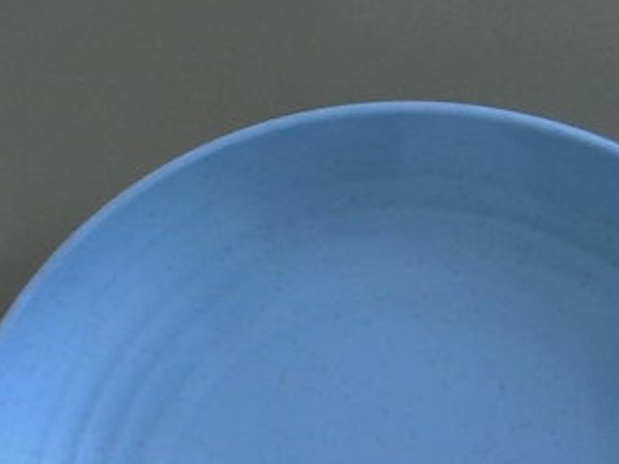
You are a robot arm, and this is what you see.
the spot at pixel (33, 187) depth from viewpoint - 24.1 centimetres
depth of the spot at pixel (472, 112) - 17.9 centimetres
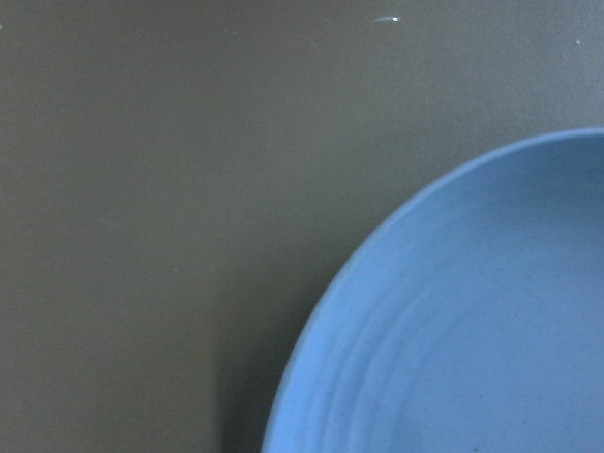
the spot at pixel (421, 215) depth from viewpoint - 14.7 centimetres
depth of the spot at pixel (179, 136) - 15.9 centimetres
